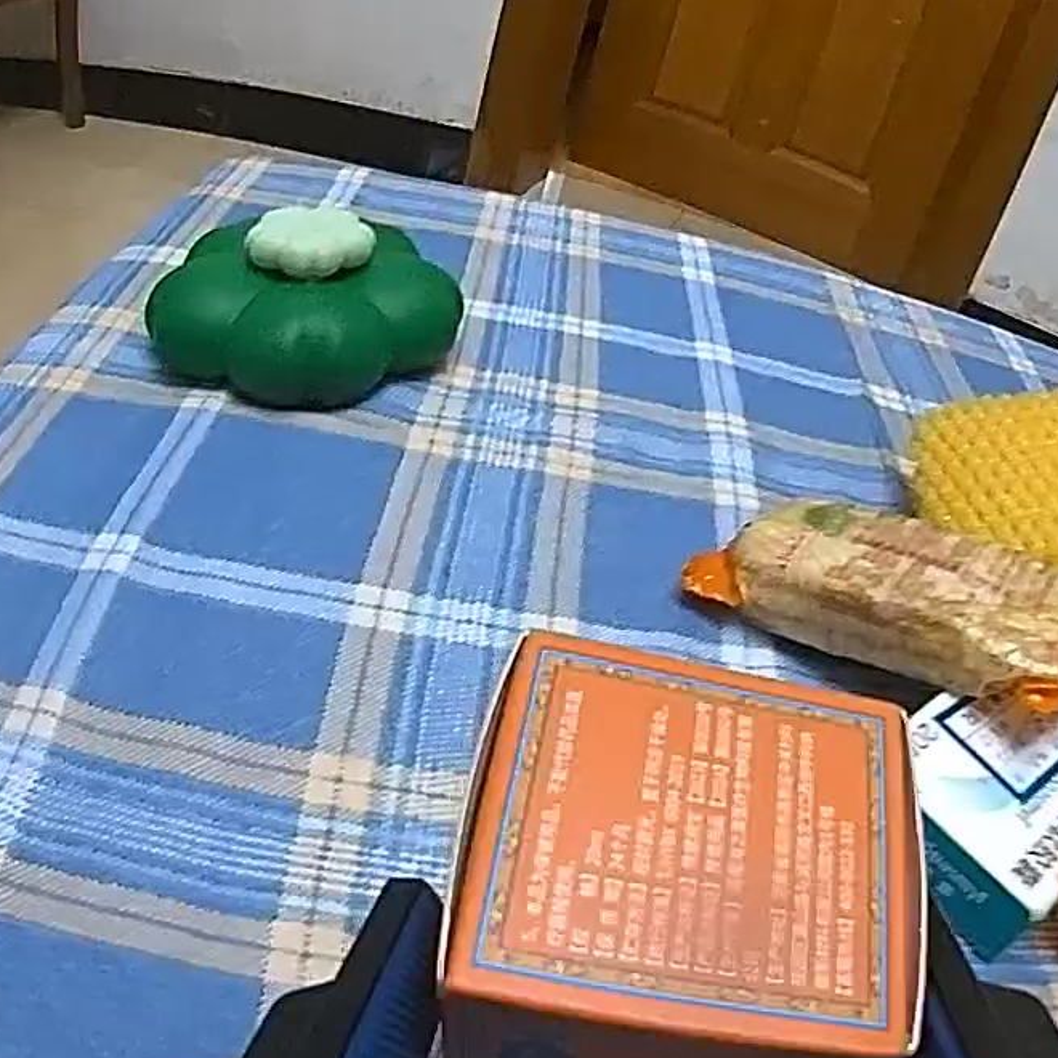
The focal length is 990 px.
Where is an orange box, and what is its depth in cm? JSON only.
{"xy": [685, 887], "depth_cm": 9.5}
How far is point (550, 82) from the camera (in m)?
1.729
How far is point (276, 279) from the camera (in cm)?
25.3
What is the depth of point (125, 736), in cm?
17.3
